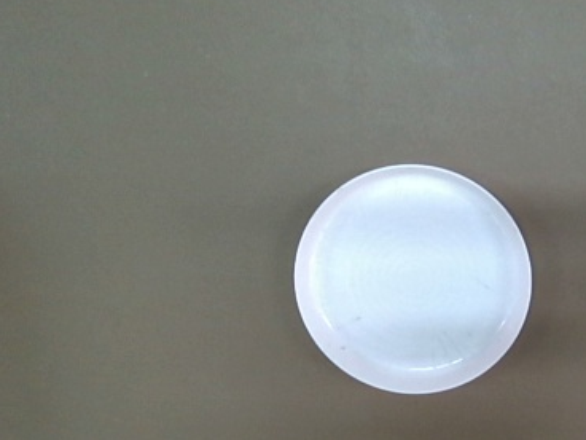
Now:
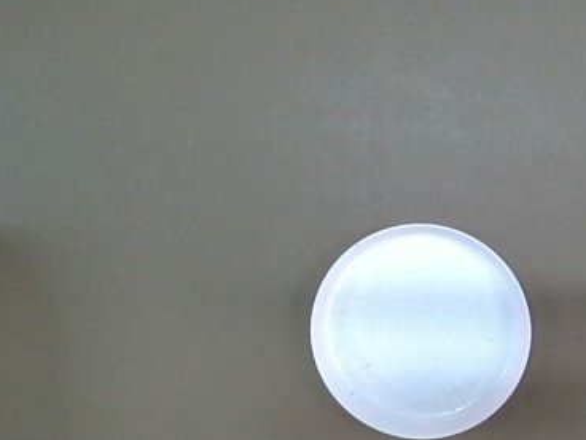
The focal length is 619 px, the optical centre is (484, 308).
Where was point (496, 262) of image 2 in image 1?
[492, 204]
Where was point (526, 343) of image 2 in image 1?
[526, 292]
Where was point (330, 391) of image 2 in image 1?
[319, 347]
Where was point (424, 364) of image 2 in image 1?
[418, 314]
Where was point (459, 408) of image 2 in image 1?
[456, 360]
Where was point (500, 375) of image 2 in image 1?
[499, 325]
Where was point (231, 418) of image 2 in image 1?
[217, 376]
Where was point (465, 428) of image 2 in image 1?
[464, 381]
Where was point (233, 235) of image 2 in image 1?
[203, 180]
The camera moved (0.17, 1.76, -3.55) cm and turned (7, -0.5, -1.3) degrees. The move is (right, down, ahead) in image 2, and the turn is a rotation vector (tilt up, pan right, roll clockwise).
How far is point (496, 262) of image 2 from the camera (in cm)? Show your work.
In image 1: (492, 204)
Lens distortion: small
Corrected for the turn = (492, 204) rotated by (-7, 0.5, 1.3) degrees = (499, 281)
Shift in y = 281 - 262 = 19 px
Pixels from centre = 281 - 308 = -27 px
Depth = (focal length * move down - pixels from centre * move ahead) / shift = (619 * 1.76 - (-27) * (-3.55)) / 19 = (1089.44 - 95.85) / 19 = 993.59 / 19 = 52.3 cm
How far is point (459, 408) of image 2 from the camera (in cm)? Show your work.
In image 1: (456, 360)
Lens distortion: small
Corrected for the turn = (456, 360) rotated by (-7, 0.5, 1.3) degrees = (459, 437)
Shift in y = 437 - 408 = 29 px
Pixels from centre = 437 - 308 = 129 px
Depth = (focal length * move down - pixels from centre * move ahead) / shift = (619 * 1.76 - 129 * (-3.55)) / 29 = (1089.44 - (-457.95)) / 29 = 1547.39 / 29 = 53.4 cm
